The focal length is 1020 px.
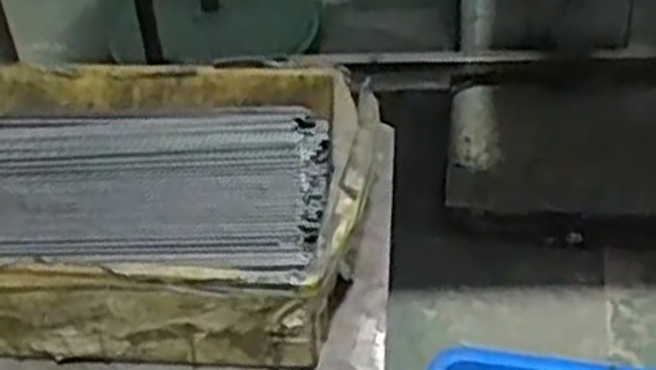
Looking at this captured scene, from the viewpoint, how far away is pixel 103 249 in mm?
558

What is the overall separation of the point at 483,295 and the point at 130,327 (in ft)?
3.431

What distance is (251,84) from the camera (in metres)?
0.620

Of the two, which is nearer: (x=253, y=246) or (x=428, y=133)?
(x=253, y=246)

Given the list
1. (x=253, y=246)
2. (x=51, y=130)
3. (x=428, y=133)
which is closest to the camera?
(x=253, y=246)

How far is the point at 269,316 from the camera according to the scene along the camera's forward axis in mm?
505

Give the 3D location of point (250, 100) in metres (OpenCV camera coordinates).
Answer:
(-0.048, -0.052, 0.627)

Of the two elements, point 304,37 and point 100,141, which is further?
point 304,37

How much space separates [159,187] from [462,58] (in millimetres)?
1176

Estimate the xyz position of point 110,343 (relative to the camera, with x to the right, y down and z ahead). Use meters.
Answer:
(-0.113, 0.082, 0.536)

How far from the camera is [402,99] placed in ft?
6.073

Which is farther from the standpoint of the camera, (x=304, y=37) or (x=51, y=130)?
(x=304, y=37)

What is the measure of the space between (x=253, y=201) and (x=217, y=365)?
0.301ft

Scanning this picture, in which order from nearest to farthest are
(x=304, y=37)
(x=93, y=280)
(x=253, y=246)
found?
(x=93, y=280), (x=253, y=246), (x=304, y=37)

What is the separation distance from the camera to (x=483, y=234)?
1553mm

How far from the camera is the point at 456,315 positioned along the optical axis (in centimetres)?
149.5

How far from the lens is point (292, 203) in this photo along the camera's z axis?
571mm

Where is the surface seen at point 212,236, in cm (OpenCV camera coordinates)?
(-6.3, 2.8, 55.8)

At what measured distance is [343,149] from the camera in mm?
560

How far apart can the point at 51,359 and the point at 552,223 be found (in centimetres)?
107.6

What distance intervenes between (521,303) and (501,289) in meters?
0.042

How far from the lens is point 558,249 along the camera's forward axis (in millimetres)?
1523

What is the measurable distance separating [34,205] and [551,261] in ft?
3.485
